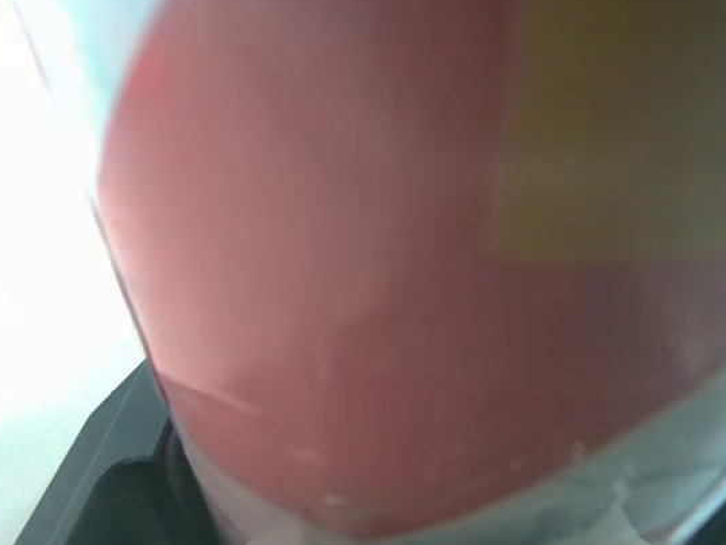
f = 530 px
Checking point [591, 47] against point [101, 66], the farther from the camera turns out to be point [101, 66].
In this image, the depth of point [263, 151] is roughly 2 inches.
Measured in 3D, the distance from point [591, 47] to point [694, 298] is 1 inch.
Point [694, 298] appears at a camera distance of 2 inches.
A straight line from point [101, 66] to point [263, 151] would be 1 inch long.
